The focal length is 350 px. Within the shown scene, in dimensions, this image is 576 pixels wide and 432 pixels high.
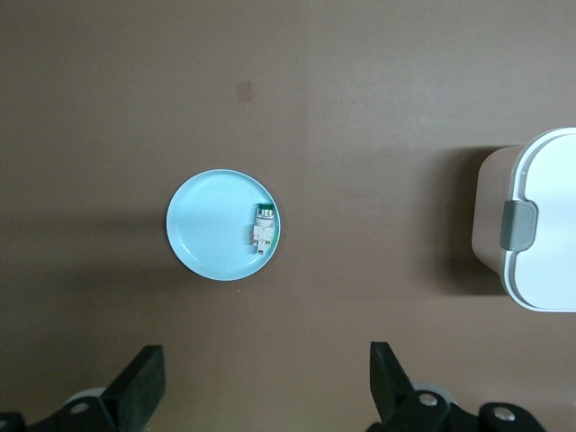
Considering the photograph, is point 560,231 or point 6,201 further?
point 6,201

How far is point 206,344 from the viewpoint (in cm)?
62.3

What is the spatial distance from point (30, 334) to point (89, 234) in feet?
0.723

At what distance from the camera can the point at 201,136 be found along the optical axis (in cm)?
55.8

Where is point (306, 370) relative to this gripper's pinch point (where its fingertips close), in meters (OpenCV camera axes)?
(0.039, 0.213, 0.471)

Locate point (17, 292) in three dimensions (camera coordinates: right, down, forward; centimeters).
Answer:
(-47.5, 12.7, 60.1)

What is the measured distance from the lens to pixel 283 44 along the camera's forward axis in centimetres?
53.4

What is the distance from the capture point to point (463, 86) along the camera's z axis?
0.549 metres

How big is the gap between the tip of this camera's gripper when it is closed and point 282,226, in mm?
425

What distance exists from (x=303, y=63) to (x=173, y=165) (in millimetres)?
262

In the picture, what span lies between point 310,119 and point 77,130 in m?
0.372

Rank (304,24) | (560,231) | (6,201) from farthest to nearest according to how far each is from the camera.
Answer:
(6,201) > (304,24) > (560,231)

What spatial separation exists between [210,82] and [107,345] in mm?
491

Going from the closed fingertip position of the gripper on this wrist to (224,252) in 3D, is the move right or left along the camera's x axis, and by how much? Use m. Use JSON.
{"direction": "left", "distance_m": 0.102}

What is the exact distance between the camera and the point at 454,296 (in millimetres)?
613

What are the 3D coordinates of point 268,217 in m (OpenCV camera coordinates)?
(-0.035, -0.004, 0.552)

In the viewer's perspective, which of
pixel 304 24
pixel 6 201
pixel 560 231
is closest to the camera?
pixel 560 231

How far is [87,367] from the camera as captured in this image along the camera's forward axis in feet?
2.063

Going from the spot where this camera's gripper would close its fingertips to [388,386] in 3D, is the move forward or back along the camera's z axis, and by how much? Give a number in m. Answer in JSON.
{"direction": "back", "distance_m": 0.045}

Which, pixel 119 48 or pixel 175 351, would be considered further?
pixel 175 351

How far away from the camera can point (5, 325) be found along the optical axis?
0.611 meters

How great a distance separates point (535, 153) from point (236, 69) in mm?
429

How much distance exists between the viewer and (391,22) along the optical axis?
530 mm

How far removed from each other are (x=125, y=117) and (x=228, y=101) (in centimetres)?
16.6

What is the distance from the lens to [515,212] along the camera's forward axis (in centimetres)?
43.4

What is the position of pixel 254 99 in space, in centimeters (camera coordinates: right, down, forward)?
(-5.8, -19.0, 54.8)

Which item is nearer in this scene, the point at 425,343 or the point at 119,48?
the point at 119,48
